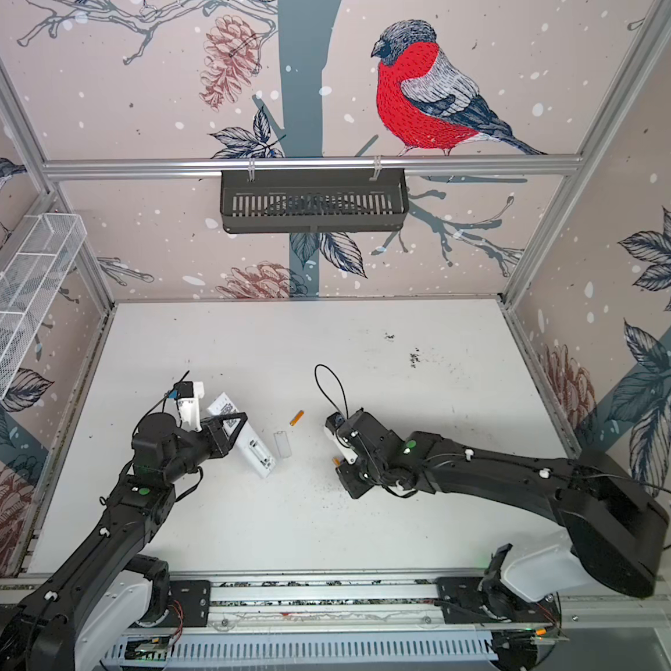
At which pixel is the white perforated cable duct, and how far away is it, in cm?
(308, 645), 71.2 cm
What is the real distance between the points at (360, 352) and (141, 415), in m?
0.658
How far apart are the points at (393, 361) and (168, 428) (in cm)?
65.6
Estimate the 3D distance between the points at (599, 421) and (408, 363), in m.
0.421
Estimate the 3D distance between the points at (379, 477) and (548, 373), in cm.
68.4
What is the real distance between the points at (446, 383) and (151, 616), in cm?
80.6
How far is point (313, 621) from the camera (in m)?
0.732
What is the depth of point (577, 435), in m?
0.998
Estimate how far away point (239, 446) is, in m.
0.809
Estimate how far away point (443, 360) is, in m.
1.101
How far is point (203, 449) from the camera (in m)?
0.728
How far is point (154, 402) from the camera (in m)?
0.611
